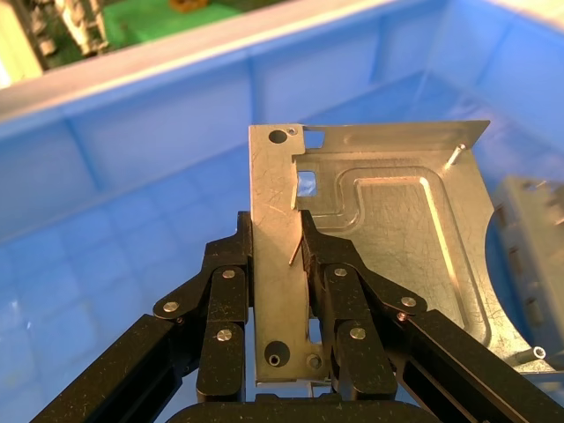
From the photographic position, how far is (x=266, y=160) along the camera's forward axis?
17.5 centimetres

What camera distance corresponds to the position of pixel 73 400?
0.247 ft

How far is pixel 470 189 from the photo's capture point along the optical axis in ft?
0.64

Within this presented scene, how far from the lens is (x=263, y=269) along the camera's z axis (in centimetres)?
15.1

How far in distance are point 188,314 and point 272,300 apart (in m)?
0.05

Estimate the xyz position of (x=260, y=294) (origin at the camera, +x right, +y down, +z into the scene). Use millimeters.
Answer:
(-8, 32, 146)

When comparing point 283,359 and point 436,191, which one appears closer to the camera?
point 283,359

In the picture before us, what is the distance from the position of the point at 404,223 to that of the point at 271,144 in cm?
7.3

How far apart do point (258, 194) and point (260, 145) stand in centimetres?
2.5

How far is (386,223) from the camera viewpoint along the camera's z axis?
7.30 inches

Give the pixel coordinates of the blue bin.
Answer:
(49, 203)

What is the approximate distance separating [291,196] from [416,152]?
79 millimetres

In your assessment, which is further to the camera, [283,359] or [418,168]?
[418,168]

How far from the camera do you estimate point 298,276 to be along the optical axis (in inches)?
5.95

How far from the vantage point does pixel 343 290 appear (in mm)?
116

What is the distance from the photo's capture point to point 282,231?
0.523 feet

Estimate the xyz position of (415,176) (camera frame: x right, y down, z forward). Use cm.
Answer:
(6.6, -1.7, 19.9)

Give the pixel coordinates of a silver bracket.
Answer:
(384, 221)
